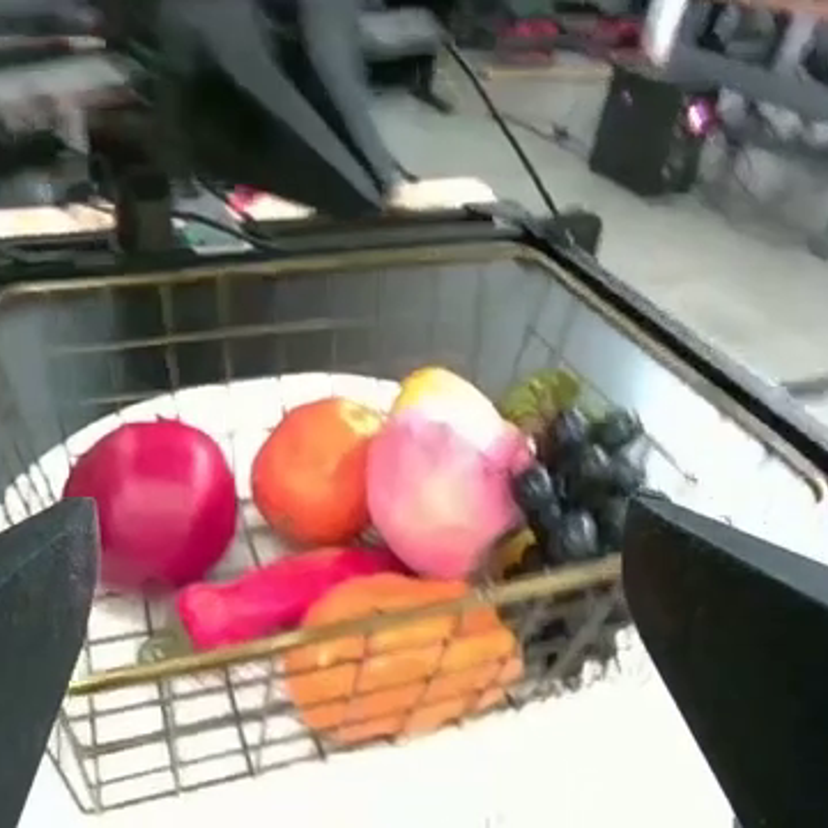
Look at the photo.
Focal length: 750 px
Robot: what's my move to the red chili near 261,592 in my own frame, on all axes in inches? Answer: left: 1.2 inches; down: 5.3 inches; forward: 7.1 inches
Lateral offset, tool tip to the red apple near 150,497 in inches? Answer: left: 3.0 inches
What is the forward (approach-axis) distance from the jaw tips to the red apple near 150,497 in inches? Answer: ~7.4 inches
